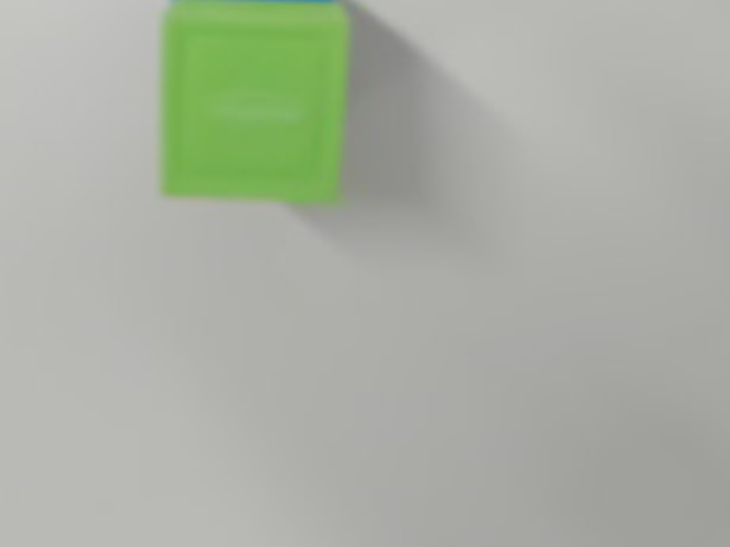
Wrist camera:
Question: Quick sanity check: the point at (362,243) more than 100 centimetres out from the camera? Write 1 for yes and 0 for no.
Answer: 0

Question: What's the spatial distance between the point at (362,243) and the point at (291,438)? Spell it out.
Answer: nine centimetres

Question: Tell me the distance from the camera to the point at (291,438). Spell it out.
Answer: forty-nine centimetres

